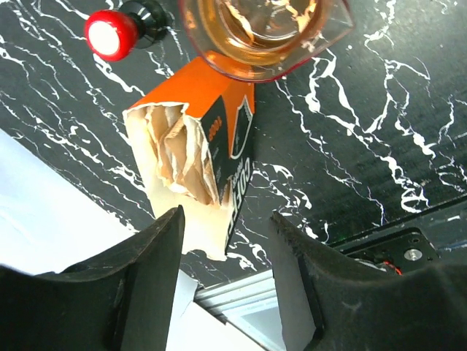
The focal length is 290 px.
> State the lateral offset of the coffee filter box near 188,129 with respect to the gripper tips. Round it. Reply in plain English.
The left/right gap between the gripper fingers and the coffee filter box near 188,129 measures 2 centimeters left.
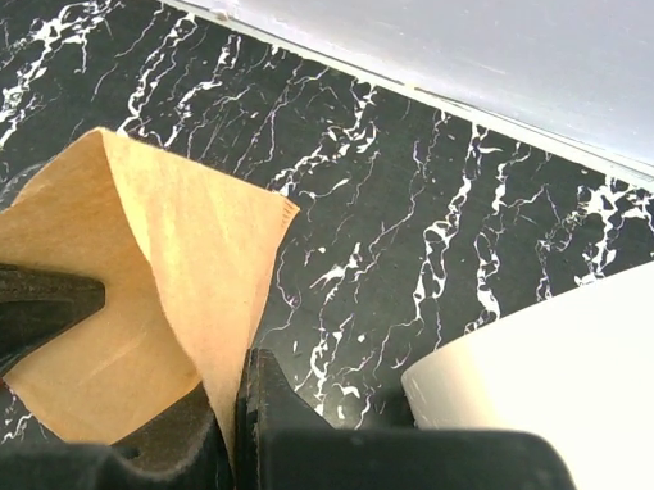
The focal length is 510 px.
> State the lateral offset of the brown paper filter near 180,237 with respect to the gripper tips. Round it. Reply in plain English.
The left/right gap between the gripper fingers and the brown paper filter near 180,237 measures 1 centimeter left.
